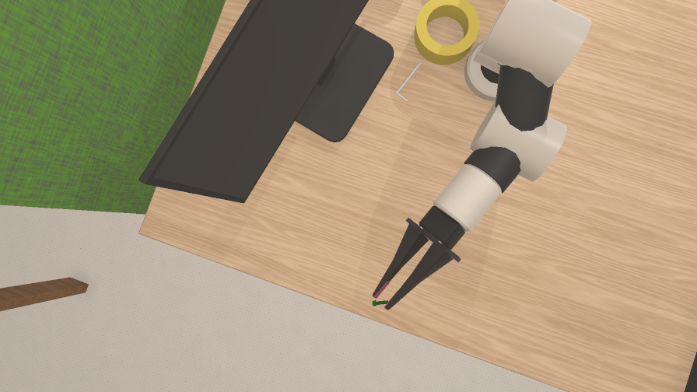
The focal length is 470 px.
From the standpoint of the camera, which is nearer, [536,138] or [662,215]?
[536,138]

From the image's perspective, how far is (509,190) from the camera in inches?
34.24

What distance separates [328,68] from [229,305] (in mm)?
1076

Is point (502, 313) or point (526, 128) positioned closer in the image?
point (526, 128)

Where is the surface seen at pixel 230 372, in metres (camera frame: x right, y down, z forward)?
(-0.414, 0.621, 1.643)

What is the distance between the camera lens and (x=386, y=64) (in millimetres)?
889

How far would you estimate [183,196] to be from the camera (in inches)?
35.60

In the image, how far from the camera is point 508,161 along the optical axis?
60.5cm

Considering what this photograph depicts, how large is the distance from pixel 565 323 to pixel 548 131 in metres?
0.425

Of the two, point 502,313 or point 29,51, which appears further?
point 502,313

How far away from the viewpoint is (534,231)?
33.93 inches

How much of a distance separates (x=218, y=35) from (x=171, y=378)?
1262 mm

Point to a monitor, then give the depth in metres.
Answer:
(270, 94), 0.645 metres

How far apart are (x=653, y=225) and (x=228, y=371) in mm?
1379

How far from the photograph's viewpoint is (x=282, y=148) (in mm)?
900

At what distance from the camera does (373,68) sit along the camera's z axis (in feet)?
2.921

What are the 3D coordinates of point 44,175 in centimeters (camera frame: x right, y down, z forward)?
(-55.9, -3.8, 86.2)

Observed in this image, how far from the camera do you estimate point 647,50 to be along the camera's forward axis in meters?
0.873

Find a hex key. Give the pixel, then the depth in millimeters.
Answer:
(405,82), 890 millimeters
